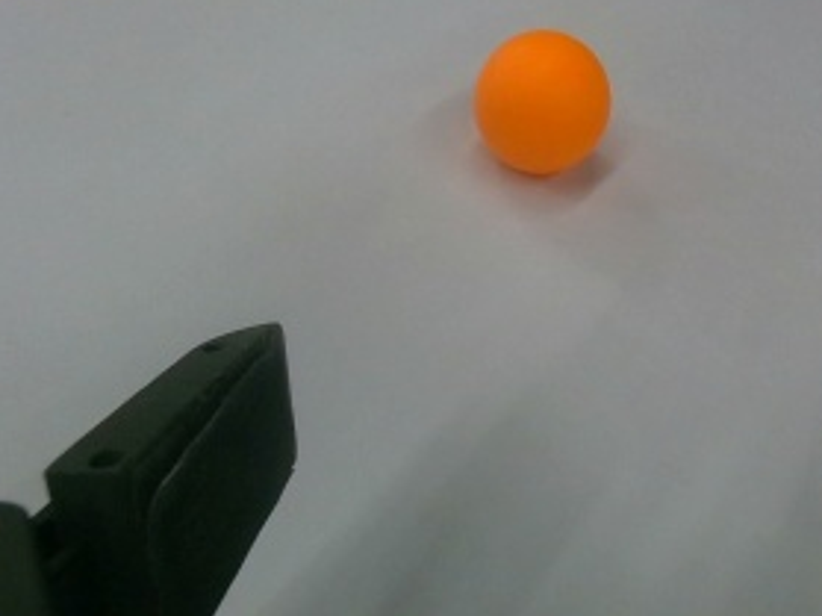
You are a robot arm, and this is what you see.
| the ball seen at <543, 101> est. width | 3.9 centimeters |
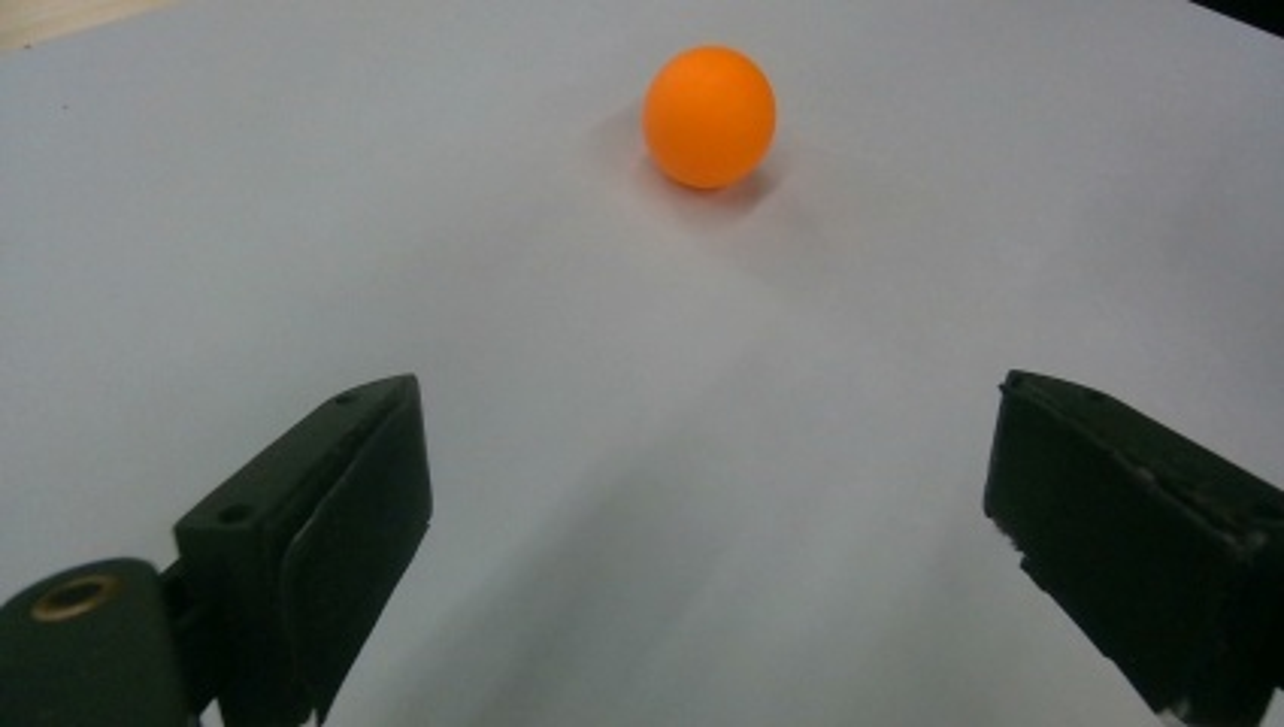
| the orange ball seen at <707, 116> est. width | 3.9 centimeters |
